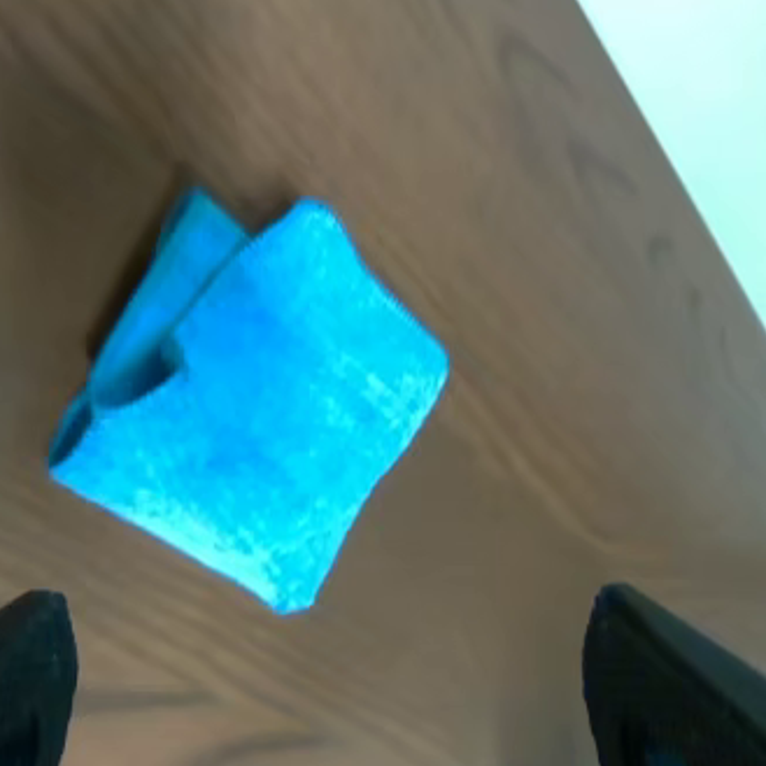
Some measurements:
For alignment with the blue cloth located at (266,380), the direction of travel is left.
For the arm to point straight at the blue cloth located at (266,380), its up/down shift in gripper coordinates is 7.1 centimetres down.
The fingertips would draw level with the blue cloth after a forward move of 19.8 centimetres.
